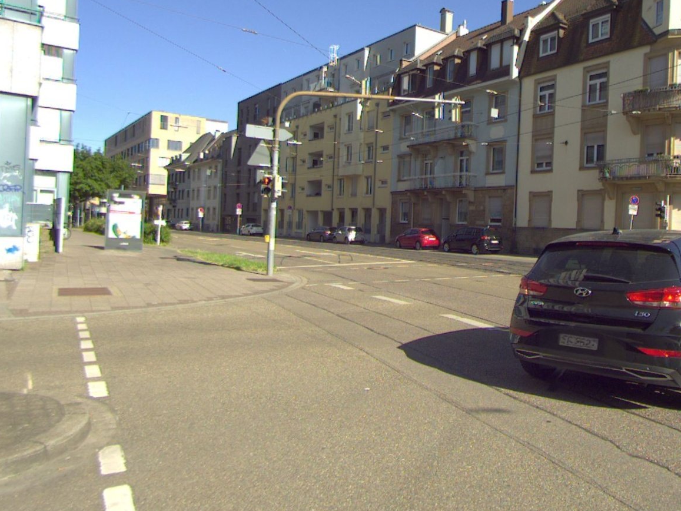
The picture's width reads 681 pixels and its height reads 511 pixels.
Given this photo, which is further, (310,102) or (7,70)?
(310,102)

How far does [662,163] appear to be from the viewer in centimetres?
2677

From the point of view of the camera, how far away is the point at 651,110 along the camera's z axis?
91.5 feet

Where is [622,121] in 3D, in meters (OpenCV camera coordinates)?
(15.13, -6.89, 29.48)

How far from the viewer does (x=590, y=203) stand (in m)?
31.5

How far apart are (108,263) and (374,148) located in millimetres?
36006

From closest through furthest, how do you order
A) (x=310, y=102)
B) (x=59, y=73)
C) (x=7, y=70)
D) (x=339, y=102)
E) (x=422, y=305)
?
1. (x=422, y=305)
2. (x=7, y=70)
3. (x=59, y=73)
4. (x=339, y=102)
5. (x=310, y=102)

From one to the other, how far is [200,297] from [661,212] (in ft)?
73.9

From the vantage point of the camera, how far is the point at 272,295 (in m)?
12.0

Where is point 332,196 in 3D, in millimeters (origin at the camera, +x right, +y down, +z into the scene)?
(-673, -5588, 57211)

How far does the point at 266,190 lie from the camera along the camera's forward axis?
17.4m

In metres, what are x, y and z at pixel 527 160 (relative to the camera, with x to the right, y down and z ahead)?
(11.78, -5.74, 35.36)

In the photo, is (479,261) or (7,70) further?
(479,261)

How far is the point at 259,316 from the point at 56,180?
3402 cm

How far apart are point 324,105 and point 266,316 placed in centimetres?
5204

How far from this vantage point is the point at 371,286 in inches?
536

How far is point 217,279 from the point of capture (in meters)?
14.6

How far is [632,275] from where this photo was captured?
4489mm

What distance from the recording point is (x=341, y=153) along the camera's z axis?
179 ft

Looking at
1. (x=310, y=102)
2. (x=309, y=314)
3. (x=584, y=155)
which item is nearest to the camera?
(x=309, y=314)

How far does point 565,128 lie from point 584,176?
3.12 m

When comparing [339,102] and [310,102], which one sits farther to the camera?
[310,102]

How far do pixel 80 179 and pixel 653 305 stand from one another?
7619 centimetres
